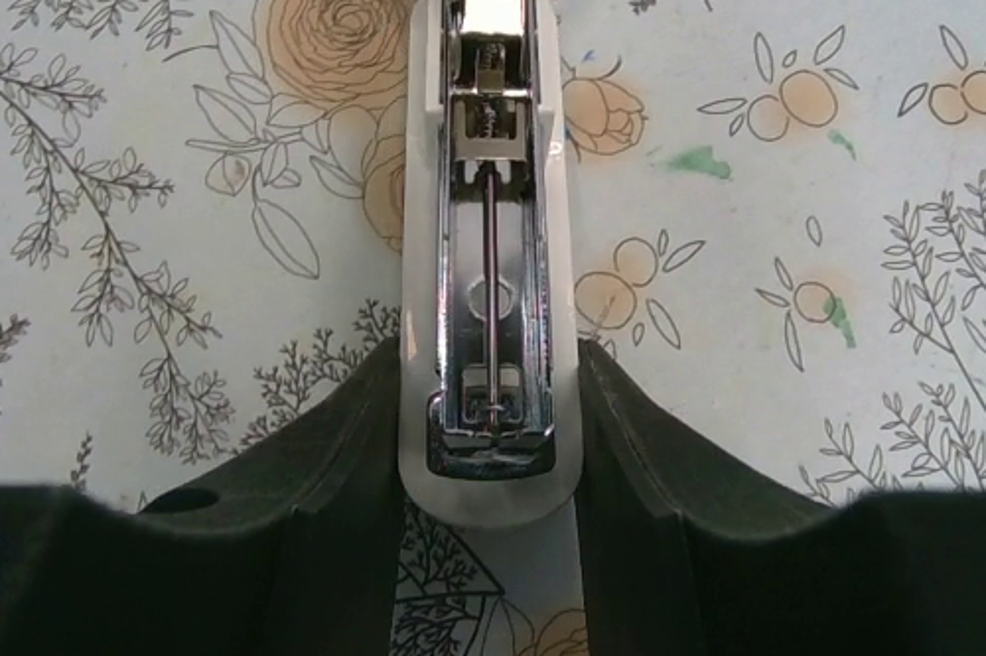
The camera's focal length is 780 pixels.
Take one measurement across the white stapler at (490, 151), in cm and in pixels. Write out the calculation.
Physical span ≈ 2.7 cm
Edges: (407, 151), (564, 152)
Span in pixels = √((564 − 407)² + (152 − 151)²) = 157 px
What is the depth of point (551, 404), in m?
0.120
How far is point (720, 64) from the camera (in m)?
0.163
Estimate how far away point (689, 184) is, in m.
0.159
